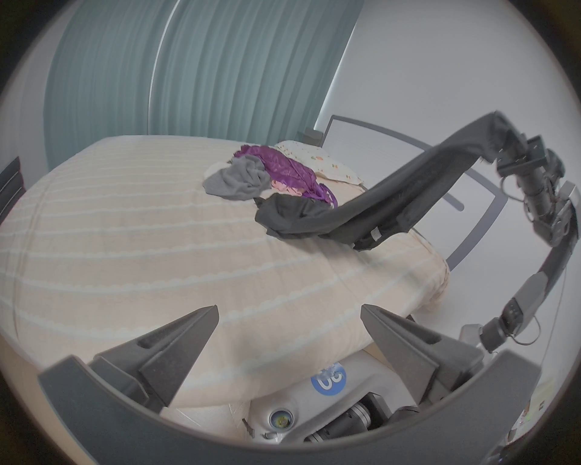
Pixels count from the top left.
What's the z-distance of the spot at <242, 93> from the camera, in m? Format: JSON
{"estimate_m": 1.109}
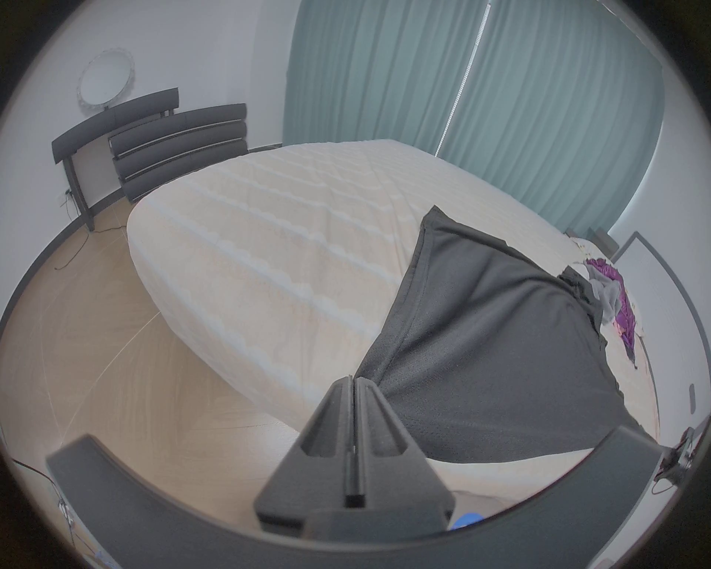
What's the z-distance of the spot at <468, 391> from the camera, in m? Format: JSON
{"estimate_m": 0.142}
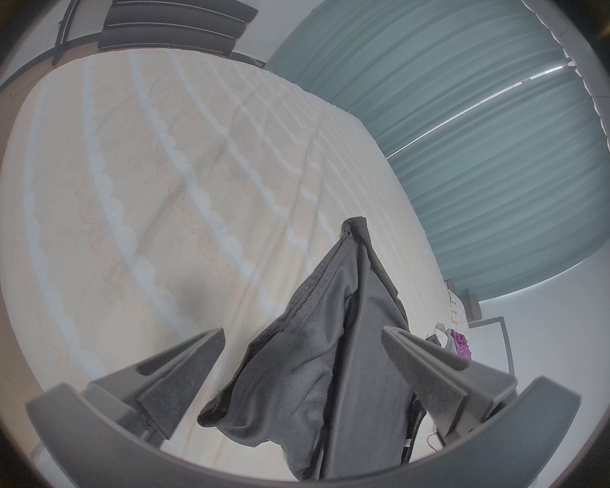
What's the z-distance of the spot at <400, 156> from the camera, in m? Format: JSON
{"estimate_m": 1.199}
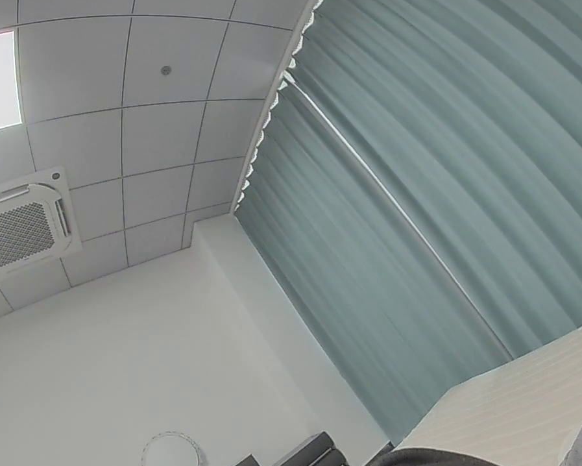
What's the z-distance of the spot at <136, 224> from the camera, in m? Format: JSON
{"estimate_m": 3.050}
